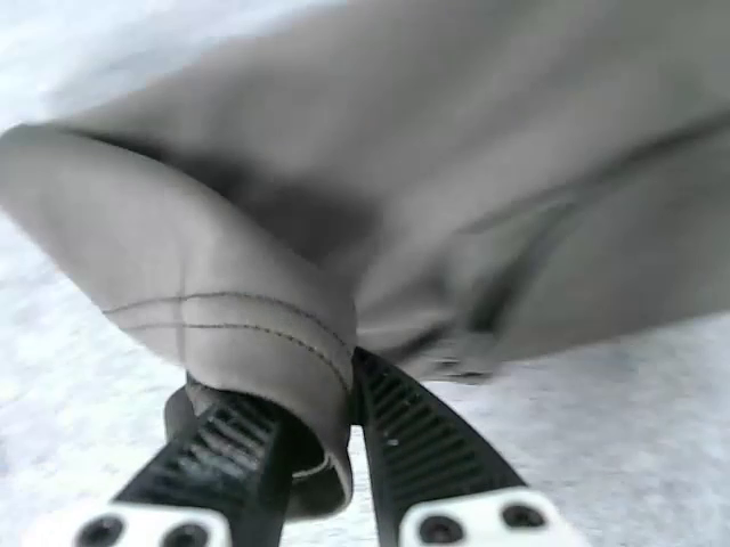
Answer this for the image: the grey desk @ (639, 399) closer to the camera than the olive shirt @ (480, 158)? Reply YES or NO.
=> NO
